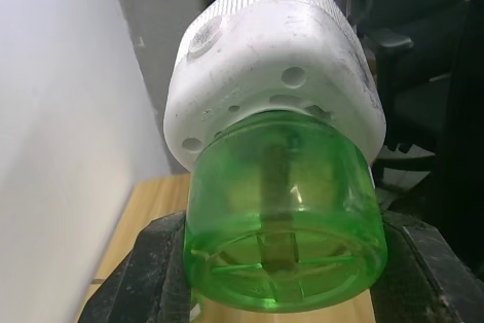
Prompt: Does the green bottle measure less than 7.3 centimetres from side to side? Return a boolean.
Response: True

